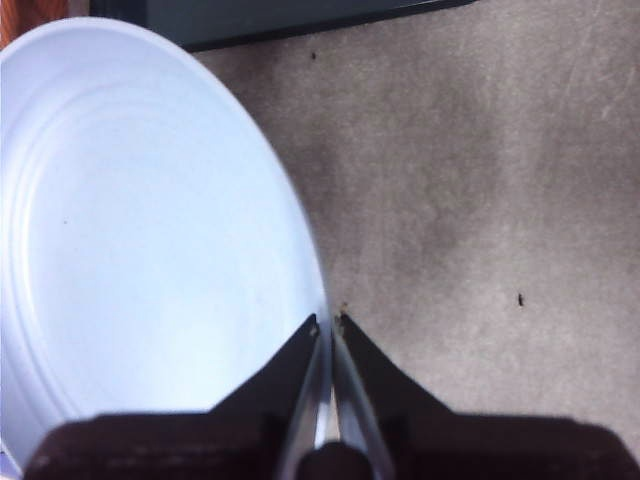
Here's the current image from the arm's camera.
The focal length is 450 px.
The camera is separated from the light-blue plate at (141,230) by 7.2 inches.
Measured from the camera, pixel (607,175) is 7.7 inches away.
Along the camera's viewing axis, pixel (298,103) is 10.0 inches out.
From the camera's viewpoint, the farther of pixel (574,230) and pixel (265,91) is pixel (265,91).
